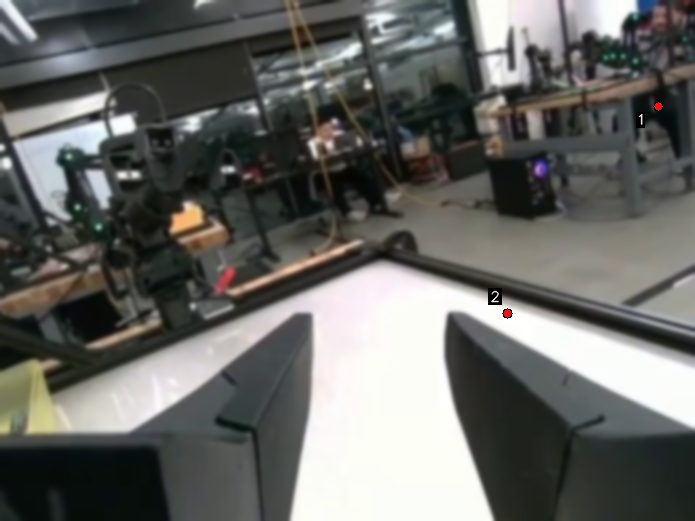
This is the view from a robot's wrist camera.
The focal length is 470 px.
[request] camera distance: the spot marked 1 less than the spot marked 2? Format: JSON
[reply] {"result": false}
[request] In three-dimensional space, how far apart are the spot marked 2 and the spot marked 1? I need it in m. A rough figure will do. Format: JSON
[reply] {"result_m": 3.4}
